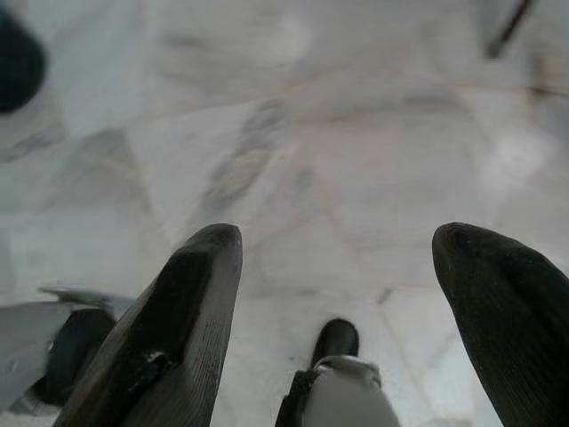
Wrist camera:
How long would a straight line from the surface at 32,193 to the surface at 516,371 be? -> 97.8 centimetres
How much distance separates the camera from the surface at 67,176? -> 81.8 centimetres
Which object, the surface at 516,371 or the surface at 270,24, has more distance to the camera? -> The surface at 270,24
